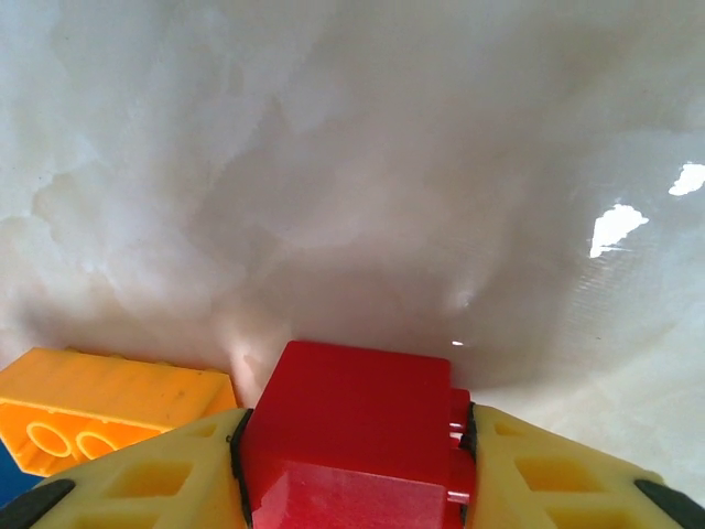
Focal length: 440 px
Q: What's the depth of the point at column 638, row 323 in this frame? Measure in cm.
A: 8 centimetres.
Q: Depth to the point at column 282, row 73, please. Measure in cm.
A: 8 centimetres from the camera.
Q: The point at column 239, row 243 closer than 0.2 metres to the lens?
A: Yes.
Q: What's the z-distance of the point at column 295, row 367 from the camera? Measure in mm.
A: Its depth is about 93 millimetres.
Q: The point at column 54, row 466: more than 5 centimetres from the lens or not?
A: Yes.
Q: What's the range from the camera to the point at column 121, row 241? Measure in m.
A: Somewhere near 0.10 metres.
